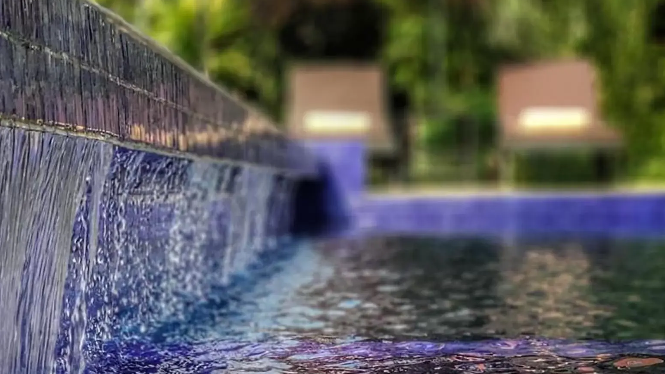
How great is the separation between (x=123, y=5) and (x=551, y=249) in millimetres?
7183

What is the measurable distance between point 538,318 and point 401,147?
296 inches

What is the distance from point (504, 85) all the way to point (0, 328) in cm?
834

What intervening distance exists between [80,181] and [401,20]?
10235 millimetres

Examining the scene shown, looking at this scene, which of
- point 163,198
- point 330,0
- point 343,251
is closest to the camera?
point 163,198

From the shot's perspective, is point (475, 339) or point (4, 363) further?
point (475, 339)

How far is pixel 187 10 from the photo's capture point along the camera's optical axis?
39.5 feet

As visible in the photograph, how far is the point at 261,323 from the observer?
3.58 metres

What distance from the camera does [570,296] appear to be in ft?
14.0

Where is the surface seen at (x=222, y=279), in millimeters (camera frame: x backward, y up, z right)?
(-5029, -389, -460)

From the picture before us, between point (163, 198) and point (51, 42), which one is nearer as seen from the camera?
point (51, 42)

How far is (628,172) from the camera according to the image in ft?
37.7

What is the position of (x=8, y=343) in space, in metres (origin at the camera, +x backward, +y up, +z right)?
(-2.09, -0.28, -0.57)

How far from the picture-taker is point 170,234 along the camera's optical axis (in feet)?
12.9

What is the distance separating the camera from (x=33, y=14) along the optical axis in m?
2.09

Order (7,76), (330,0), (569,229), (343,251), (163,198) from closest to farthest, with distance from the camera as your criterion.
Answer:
1. (7,76)
2. (163,198)
3. (343,251)
4. (569,229)
5. (330,0)

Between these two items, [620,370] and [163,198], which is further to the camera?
[163,198]

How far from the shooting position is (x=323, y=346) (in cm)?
306

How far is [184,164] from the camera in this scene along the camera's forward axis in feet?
13.0

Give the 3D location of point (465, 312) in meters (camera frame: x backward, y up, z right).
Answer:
(-3.79, -0.39, 0.41)

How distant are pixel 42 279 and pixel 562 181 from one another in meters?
9.01

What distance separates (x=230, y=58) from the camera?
1215 centimetres

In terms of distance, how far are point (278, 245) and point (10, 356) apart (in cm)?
552
